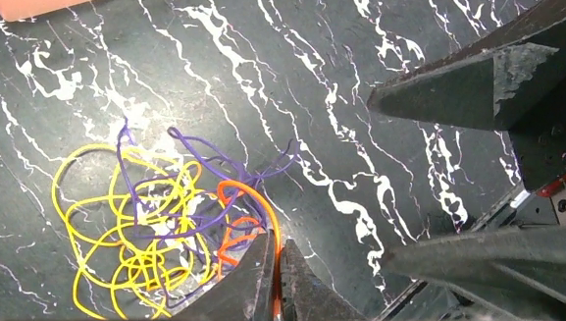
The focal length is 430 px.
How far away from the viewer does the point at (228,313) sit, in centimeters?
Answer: 7.7 centimeters
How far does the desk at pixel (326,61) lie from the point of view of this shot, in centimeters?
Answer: 41.0 centimeters
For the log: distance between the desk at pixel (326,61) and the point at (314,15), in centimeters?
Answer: 4.5 centimeters
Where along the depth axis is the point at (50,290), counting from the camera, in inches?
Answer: 11.8 inches
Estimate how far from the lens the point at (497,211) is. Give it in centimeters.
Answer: 47.2 centimeters
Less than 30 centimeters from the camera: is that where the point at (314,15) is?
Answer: no
